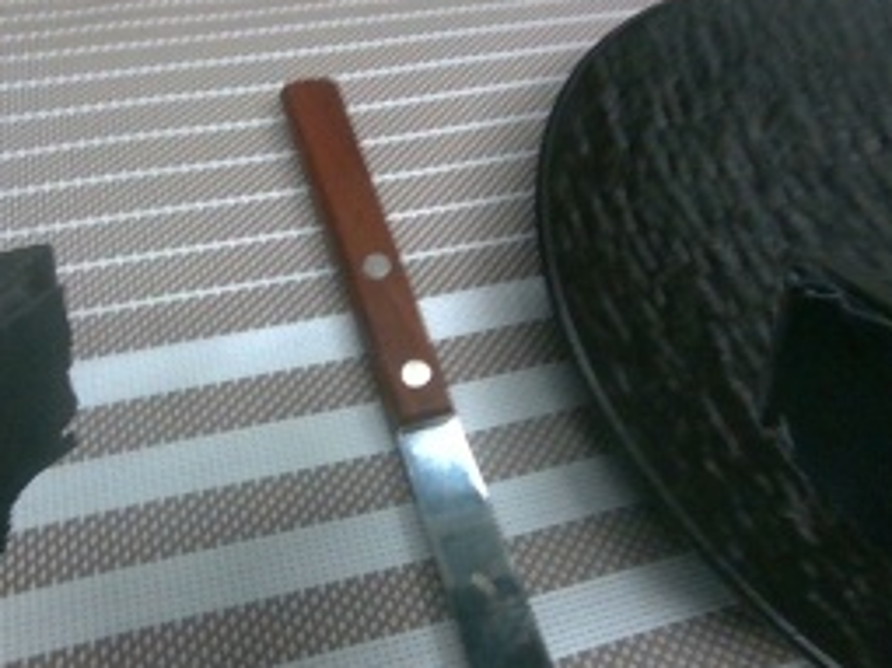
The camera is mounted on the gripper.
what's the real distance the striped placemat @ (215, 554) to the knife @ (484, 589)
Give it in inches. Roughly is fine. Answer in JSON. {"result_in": 2}
